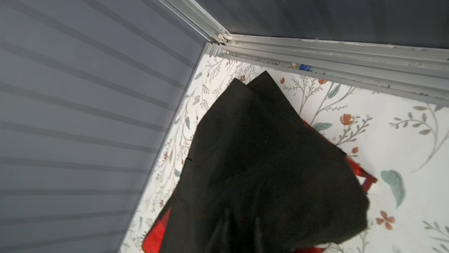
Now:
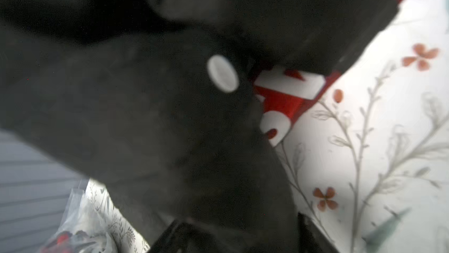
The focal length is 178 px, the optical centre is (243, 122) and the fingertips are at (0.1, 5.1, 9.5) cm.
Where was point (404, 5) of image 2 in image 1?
[370, 190]
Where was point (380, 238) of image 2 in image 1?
out of view
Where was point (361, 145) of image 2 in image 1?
out of view
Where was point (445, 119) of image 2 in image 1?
out of view
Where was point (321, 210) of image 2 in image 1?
out of view
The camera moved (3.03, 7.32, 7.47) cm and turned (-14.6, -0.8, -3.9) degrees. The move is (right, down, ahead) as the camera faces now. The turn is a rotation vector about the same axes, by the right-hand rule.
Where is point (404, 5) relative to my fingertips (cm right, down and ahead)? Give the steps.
In image 1: (370, 190)
Lens distortion: small, but non-square pixels can throw off triangulation
Estimated depth ≈ 9.2 cm
Right of the camera ≈ 8.3 cm
Down from the camera ≈ -5.6 cm
From the fingertips = (right, down, depth) - fingertips = (8.3, -5.6, 9.2) - (0.1, 5.1, 9.5) = (8.2, -10.7, -0.3) cm
Would closing now pinch that exact spot? no
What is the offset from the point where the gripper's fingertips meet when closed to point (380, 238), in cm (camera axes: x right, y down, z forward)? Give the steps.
In image 1: out of view, so can't triangulate
Estimated depth ≈ 8.9 cm
Right of the camera ≈ 6.9 cm
Down from the camera ≈ 5.4 cm
From the fingertips = (right, down, depth) - fingertips = (6.9, 5.4, 8.9) - (0.1, 5.1, 9.5) = (6.8, 0.3, -0.6) cm
Would closing now pinch that exact spot? no
